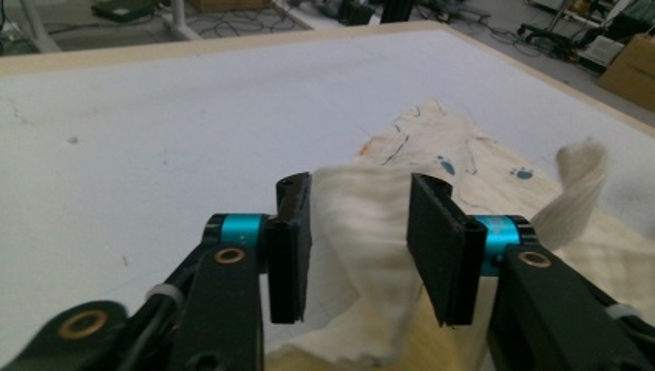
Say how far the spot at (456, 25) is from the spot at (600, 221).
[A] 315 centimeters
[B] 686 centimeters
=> A
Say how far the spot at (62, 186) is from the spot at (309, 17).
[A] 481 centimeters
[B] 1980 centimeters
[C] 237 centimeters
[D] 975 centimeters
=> C
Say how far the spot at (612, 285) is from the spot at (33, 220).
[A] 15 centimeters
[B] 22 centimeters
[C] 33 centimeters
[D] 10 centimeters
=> C
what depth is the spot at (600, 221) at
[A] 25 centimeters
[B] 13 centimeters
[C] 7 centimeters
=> A
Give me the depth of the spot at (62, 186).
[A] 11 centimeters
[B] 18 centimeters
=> B
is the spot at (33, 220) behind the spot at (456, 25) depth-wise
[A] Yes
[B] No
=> B
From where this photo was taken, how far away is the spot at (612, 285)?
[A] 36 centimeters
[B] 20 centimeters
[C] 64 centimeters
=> B
